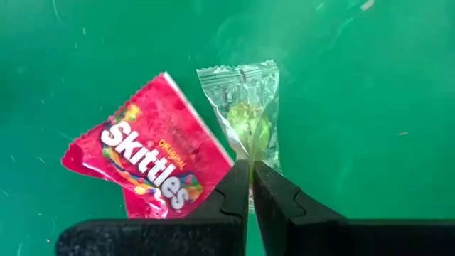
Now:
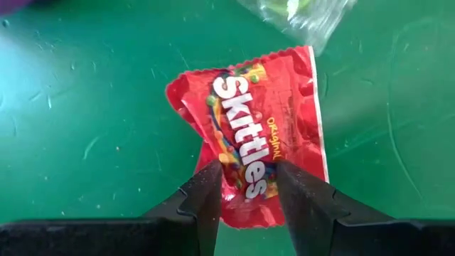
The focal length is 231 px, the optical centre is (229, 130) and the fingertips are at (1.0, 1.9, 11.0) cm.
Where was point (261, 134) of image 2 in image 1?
[159, 156]
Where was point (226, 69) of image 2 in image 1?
[106, 122]
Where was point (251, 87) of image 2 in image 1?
[133, 126]
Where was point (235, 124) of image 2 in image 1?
[134, 160]
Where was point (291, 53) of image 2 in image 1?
[153, 85]
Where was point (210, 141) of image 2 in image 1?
[122, 184]
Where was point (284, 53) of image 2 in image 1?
[147, 87]
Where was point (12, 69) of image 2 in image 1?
out of view
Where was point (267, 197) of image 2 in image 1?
[194, 199]
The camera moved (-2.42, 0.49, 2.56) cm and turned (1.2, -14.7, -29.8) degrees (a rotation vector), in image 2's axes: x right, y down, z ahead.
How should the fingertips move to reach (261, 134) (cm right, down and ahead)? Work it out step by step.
Same point in image 1: (159, 156)
Lens distortion: small
Without the rotation = (159, 156) rotated by (-1.2, 14.7, 29.8) degrees = (213, 138)
Shift in x = 213 - 261 = -48 px
Pixels from centre = 213 - 229 = -16 px
Depth = (focal length * move right - pixels from centre * move ahead) / shift = (231 * (-2.42) - (-16) * 2.56) / (-48) = (-559.02 - (-40.96)) / (-48) = -518.06 / (-48) = 10.8 cm
Right of the camera = (x - centre x) * depth / focal length = (261 - 229) * 10.8 / 231 = 1.5 cm
Down from the camera = (y - centre y) * depth / focal length = (134 - 130) * 10.8 / 231 = 0.2 cm
Offset = (right, down, depth) - fingertips = (1.5, 0.2, 10.8) - (1.0, 1.9, 11.0) = (0.5, -1.7, -0.2) cm
Would the fingertips close on that exact spot? maybe
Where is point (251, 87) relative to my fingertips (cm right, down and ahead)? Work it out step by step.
Same point in image 1: (133, 126)
Lens distortion: small
Without the rotation = (133, 126) rotated by (-1.2, 14.7, 29.8) degrees = (207, 101)
Shift in x = 207 - 251 = -44 px
Pixels from centre = 207 - 229 = -22 px
Depth = (focal length * move right - pixels from centre * move ahead) / shift = (231 * (-2.42) - (-22) * 2.56) / (-44) = (-559.02 - (-56.32)) / (-44) = -502.7 / (-44) = 11.4 cm
Right of the camera = (x - centre x) * depth / focal length = (251 - 229) * 11.4 / 231 = 1.1 cm
Down from the camera = (y - centre y) * depth / focal length = (87 - 130) * 11.4 / 231 = -2.1 cm
Offset = (right, down, depth) - fingertips = (1.1, -2.1, 11.4) - (1.0, 1.9, 11.0) = (0.1, -4.0, 0.4) cm
Would the fingertips close on that exact spot? no
